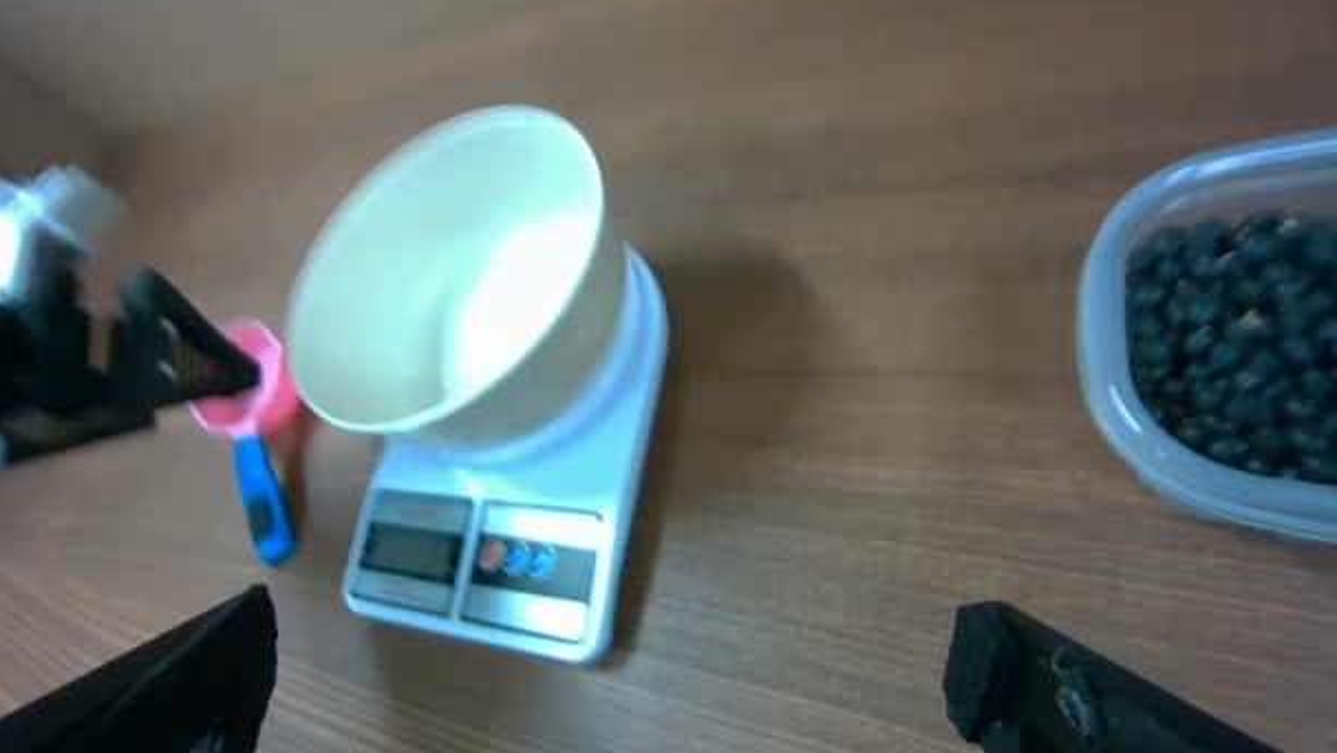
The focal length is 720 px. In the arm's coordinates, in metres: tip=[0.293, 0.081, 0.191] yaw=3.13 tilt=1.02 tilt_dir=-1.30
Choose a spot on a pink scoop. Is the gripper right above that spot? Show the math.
Pink scoop: pixel (270, 407)
Going straight down, the gripper lands at: (854, 735)
Error right in the picture ~ -0.333 m
Error up in the picture ~ 0.193 m
Picture right, in the arm's axes = (cos(yaw), sin(yaw)) = (cos(3.13), sin(3.13)) = (-1.000, 0.012)
Picture up, in the arm's axes = (-sin(yaw), cos(yaw)) = (-0.012, -1.000)
Move = error right * picture right + error up * picture up = -0.333 * (-1.000, 0.012) + 0.193 * (-0.012, -1.000) = (0.331, -0.197) m
Goal = tip + move = (0.293, 0.081) + (0.331, -0.197) = (0.624, -0.116) m
Length of the move = sqrt(0.331**2 + (-0.197)**2) = 0.385 m
Lined up (within 0.02 m)? 0.385 >= 0.02, so no
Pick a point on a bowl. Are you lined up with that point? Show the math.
Bowl: pixel (462, 281)
Going straight down, the gripper lands at: (854, 735)
Error right in the picture ~ -0.167 m
Error up in the picture ~ 0.220 m
Picture right, in the arm's axes = (cos(yaw), sin(yaw)) = (cos(3.13), sin(3.13)) = (-1.000, 0.012)
Picture up, in the arm's axes = (-sin(yaw), cos(yaw)) = (-0.012, -1.000)
Move = error right * picture right + error up * picture up = -0.167 * (-1.000, 0.012) + 0.220 * (-0.012, -1.000) = (0.164, -0.222) m
Goal = tip + move = (0.293, 0.081) + (0.164, -0.222) = (0.457, -0.141) m
Length of the move = sqrt(0.164**2 + (-0.222)**2) = 0.276 m
Lined up (within 0.02 m)? 0.276 >= 0.02, so no
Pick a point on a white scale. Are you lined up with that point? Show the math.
White scale: pixel (486, 559)
Going straight down, the gripper lands at: (854, 735)
Error right in the picture ~ -0.152 m
Error up in the picture ~ 0.075 m
Picture right, in the arm's axes = (cos(yaw), sin(yaw)) = (cos(3.13), sin(3.13)) = (-1.000, 0.012)
Picture up, in the arm's axes = (-sin(yaw), cos(yaw)) = (-0.012, -1.000)
Move = error right * picture right + error up * picture up = -0.152 * (-1.000, 0.012) + 0.075 * (-0.012, -1.000) = (0.151, -0.077) m
Goal = tip + move = (0.293, 0.081) + (0.151, -0.077) = (0.444, 0.004) m
Length of the move = sqrt(0.151**2 + (-0.077)**2) = 0.169 m
Lined up (within 0.02 m)? 0.169 >= 0.02, so no
